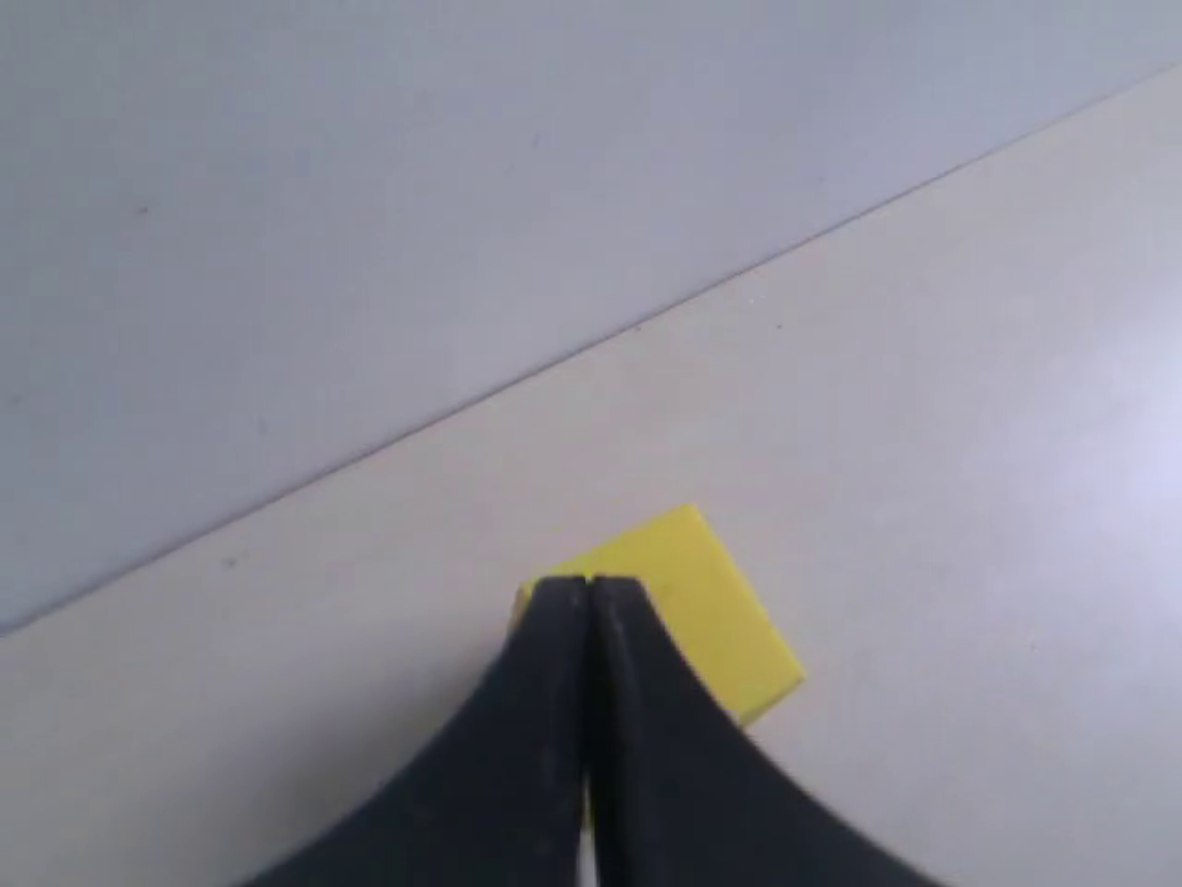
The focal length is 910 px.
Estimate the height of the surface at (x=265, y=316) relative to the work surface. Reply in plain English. The surface at (x=265, y=316) is 0.104 m above the work surface.
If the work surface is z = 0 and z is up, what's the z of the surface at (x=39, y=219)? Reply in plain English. Relative to the work surface, the height of the surface at (x=39, y=219) is 0.157 m.
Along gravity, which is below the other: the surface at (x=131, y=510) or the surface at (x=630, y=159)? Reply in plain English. The one that's lower is the surface at (x=131, y=510).
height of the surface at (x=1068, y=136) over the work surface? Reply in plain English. Relative to the work surface, the height of the surface at (x=1068, y=136) is 0.000 m.
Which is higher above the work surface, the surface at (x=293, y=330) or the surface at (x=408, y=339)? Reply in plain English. The one that's higher is the surface at (x=293, y=330).
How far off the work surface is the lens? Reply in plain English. The camera is 0.301 m above the work surface.
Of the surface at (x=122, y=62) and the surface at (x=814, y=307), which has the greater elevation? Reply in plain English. The one that's higher is the surface at (x=122, y=62).
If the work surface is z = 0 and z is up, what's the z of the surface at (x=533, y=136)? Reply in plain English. Relative to the work surface, the height of the surface at (x=533, y=136) is 0.135 m.
